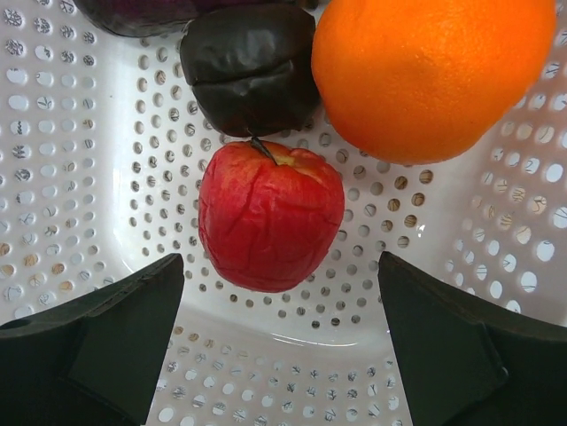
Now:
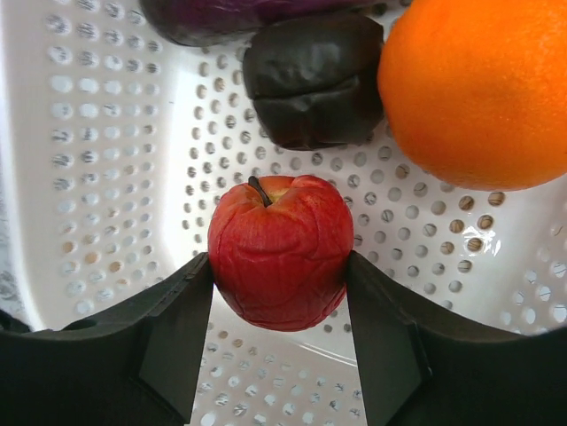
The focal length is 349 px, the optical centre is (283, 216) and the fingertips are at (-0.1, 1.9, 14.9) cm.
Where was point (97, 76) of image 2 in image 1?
[27, 67]
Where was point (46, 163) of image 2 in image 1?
out of view
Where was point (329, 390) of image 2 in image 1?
[287, 373]
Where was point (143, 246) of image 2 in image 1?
[87, 246]
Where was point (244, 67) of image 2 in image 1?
[182, 54]
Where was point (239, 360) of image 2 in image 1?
[196, 354]
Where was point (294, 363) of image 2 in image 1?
[252, 351]
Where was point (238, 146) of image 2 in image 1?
[183, 139]
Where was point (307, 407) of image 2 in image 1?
[266, 392]
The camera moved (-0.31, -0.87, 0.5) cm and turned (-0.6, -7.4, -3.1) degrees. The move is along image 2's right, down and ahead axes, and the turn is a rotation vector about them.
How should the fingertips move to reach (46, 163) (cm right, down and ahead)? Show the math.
Match in image 1: out of view, so can't triangulate
Depth by eye ≈ 15.7 cm
Right of the camera = (x − centre x) × depth / focal length = (46 − 283) × 15.7 / 349 = -10.7 cm
Down from the camera = (y − centre y) × depth / focal length = (163 − 216) × 15.7 / 349 = -2.4 cm
From the fingertips = (right, down, depth) − fingertips = (-10.7, -2.4, 15.7) − (-0.1, 1.9, 14.9) = (-10.6, -4.3, 0.8) cm
Between the fingers? no
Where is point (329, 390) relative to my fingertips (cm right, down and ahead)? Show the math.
Match in image 1: (287, 373)
Lens distortion: small
Corrected for the turn = (287, 373) rotated by (0.6, 7.4, 3.1) degrees = (324, 371)
Disparity in y = 371 − 390 = -19 px
Pixels from centre = 371 − 216 = 155 px
Depth = (focal length × move down − pixels from centre × move ahead) / disparity = (349 × (-0.87) − 155 × 0.5) / (-19) = (-303.63 − 77.5) / (-19) = -381.13 / (-19) = 20.1 cm
Right of the camera = (x − centre x) × depth / focal length = (329 − 283) × 20.1 / 349 = 2.6 cm
Down from the camera = (y − centre y) × depth / focal length = (390 − 216) × 20.1 / 349 = 10.0 cm
From the fingertips = (right, down, depth) − fingertips = (2.6, 10.0, 20.1) − (-0.1, 1.9, 14.9) = (2.7, 8.1, 5.2) cm
Between the fingers? no
